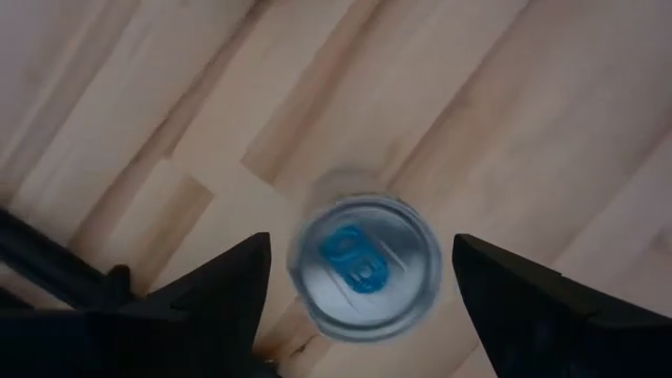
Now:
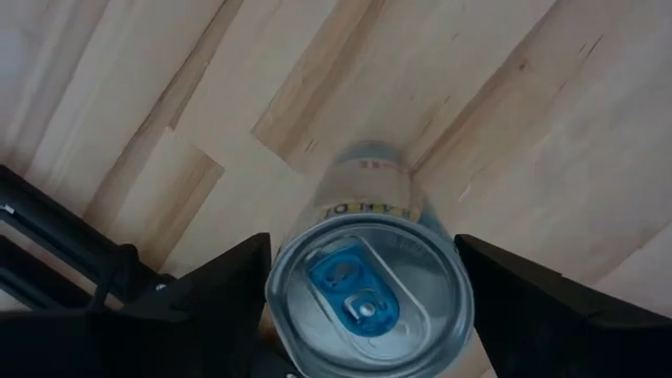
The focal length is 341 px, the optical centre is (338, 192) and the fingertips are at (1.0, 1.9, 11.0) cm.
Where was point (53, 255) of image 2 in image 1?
[35, 285]
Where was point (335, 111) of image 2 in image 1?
[315, 142]
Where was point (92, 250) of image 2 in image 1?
[78, 276]
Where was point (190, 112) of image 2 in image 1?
[185, 143]
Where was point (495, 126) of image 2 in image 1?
[447, 152]
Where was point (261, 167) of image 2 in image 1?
[250, 191]
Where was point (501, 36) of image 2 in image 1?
[447, 81]
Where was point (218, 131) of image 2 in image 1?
[211, 160]
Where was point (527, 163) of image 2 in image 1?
[474, 182]
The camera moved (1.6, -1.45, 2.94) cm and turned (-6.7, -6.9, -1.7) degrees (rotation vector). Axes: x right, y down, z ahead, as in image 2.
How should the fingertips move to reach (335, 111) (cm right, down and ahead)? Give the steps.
Match in image 1: (315, 142)
Lens distortion: small
Corrected for the turn = (315, 142) rotated by (6.7, 6.9, 1.7) degrees = (358, 100)
Shift in x = 358 - 335 = 23 px
Pixels from centre = 358 - 338 = 20 px
Depth = (focal length * move right - pixels from centre * move ahead) / shift = (341 * 1.6 - 20 * 2.94) / 23 = (545.6 - 58.8) / 23 = 486.8 / 23 = 21.2 cm
Right of the camera = (x - centre x) * depth / focal length = (335 - 338) * 21.2 / 341 = -0.2 cm
Down from the camera = (y - centre y) * depth / focal length = (111 - 192) * 21.2 / 341 = -5.0 cm
From the fingertips = (right, down, depth) - fingertips = (-0.2, -5.0, 21.2) - (1.0, 1.9, 11.0) = (-1.2, -6.9, 10.2) cm
Would closing now pinch that exact spot? no
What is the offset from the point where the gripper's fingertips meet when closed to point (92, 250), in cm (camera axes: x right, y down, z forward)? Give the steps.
Match in image 1: (78, 276)
Lens distortion: small
Corrected for the turn = (78, 276) rotated by (6.7, 6.9, 1.7) degrees = (140, 224)
Shift in x = 140 - 92 = 48 px
Pixels from centre = 140 - 338 = -198 px
Depth = (focal length * move right - pixels from centre * move ahead) / shift = (341 * 1.6 - (-198) * 2.94) / 48 = (545.6 - (-582.12)) / 48 = 1127.72 / 48 = 23.5 cm
Right of the camera = (x - centre x) * depth / focal length = (92 - 338) * 23.5 / 341 = -17.0 cm
Down from the camera = (y - centre y) * depth / focal length = (250 - 192) * 23.5 / 341 = 4.0 cm
From the fingertips = (right, down, depth) - fingertips = (-17.0, 4.0, 23.5) - (1.0, 1.9, 11.0) = (-18.0, 2.1, 12.5) cm
Would closing now pinch that exact spot? no
